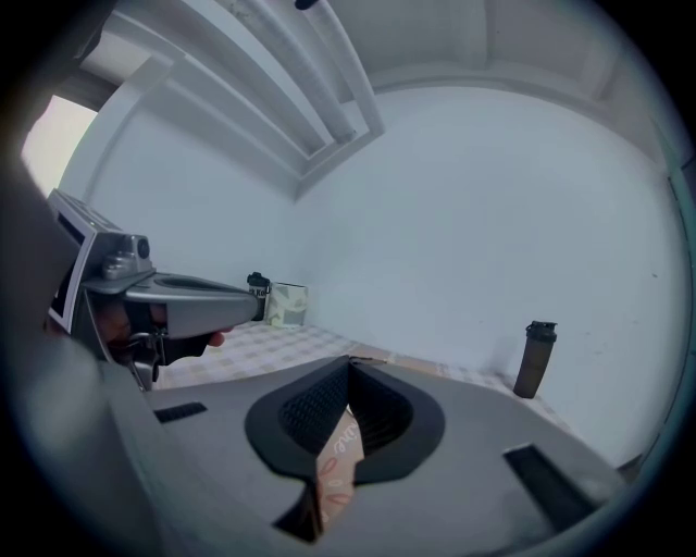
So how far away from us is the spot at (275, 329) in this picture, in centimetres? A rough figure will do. The spot at (275, 329) sits 63cm from the camera.
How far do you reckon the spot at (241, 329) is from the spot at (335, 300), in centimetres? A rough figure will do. The vector from the spot at (241, 329) to the spot at (335, 300) has a length of 41cm.
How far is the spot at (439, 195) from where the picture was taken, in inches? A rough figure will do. The estimated depth of the spot at (439, 195) from the camera is 24in.
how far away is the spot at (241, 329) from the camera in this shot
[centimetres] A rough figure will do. The spot at (241, 329) has a depth from the camera of 54cm.
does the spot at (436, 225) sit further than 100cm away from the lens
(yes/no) no
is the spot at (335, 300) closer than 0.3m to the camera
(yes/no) no
